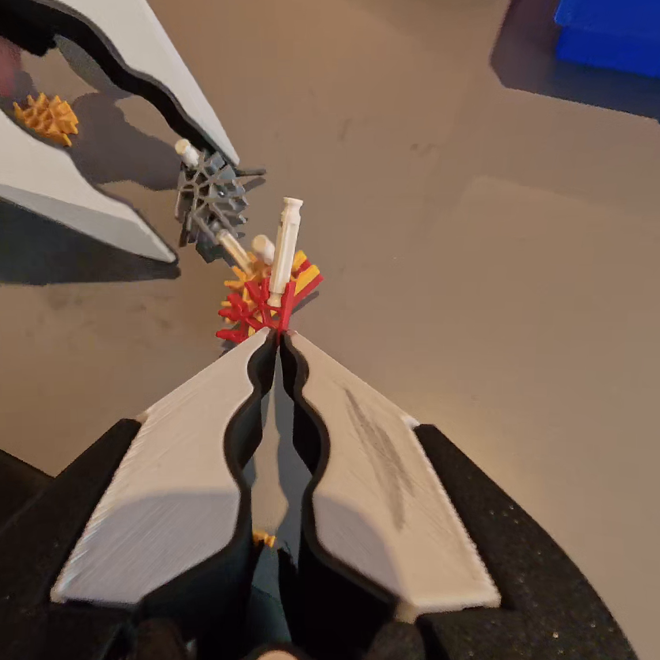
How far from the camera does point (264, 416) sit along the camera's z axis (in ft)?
0.55

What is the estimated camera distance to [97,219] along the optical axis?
0.524 feet

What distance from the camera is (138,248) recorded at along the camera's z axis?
17.3 cm

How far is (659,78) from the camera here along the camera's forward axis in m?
0.23

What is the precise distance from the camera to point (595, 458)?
0.16 meters

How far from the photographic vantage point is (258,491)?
0.506 feet

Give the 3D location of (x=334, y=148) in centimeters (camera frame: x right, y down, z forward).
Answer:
(-0.1, -7.8, 22.0)

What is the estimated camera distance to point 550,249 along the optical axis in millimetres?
197

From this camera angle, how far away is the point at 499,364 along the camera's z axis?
0.18m

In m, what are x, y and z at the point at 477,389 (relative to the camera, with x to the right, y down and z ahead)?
(0.051, 0.023, 0.172)

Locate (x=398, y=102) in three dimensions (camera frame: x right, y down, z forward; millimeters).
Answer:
(28, -101, 231)

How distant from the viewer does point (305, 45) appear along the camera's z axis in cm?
24.7
